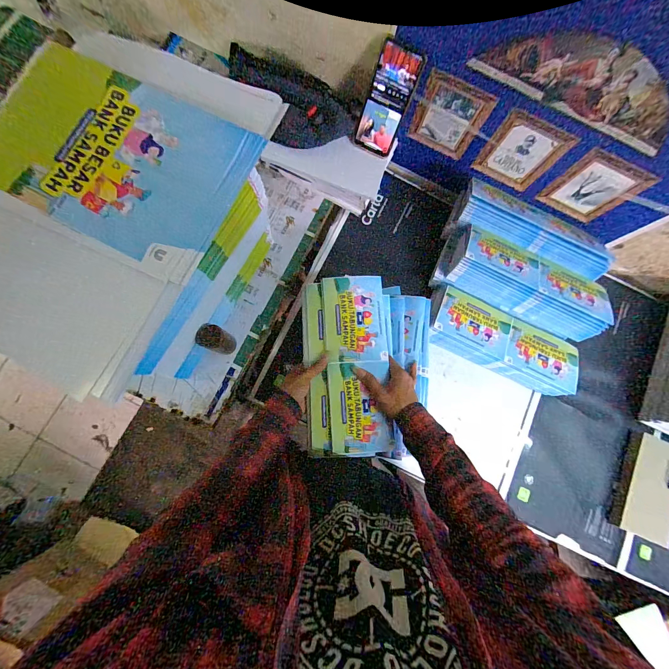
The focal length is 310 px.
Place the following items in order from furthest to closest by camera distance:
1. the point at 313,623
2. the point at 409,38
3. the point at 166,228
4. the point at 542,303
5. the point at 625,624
the point at 625,624 → the point at 542,303 → the point at 409,38 → the point at 166,228 → the point at 313,623

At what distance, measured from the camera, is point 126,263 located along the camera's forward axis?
15.13 inches

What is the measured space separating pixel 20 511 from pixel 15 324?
80.1 centimetres

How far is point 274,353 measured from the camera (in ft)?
2.17

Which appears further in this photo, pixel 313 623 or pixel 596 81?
pixel 596 81

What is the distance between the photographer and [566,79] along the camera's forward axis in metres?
0.46

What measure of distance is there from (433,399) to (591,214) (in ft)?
1.63

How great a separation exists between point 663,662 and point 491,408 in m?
0.86

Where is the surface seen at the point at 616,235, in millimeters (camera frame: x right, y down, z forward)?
(586, -205, 651)

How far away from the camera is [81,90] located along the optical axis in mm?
426

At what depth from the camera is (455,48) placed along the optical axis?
0.49 meters

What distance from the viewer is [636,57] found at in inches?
15.82

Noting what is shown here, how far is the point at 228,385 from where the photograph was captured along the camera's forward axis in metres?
0.61

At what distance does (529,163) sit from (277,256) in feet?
1.72

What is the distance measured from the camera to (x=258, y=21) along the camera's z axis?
598 millimetres

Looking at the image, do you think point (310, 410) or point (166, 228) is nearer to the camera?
point (166, 228)

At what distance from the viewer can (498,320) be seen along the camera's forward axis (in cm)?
65.2

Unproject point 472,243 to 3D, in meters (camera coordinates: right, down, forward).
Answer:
(0.270, -0.178, 0.614)

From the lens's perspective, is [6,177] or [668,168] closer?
[6,177]

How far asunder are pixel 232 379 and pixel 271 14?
68.1 centimetres

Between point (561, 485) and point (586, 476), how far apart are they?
0.199 feet

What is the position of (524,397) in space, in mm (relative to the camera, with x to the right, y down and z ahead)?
(421, 139, 694)

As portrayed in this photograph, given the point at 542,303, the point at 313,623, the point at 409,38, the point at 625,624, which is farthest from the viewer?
the point at 625,624
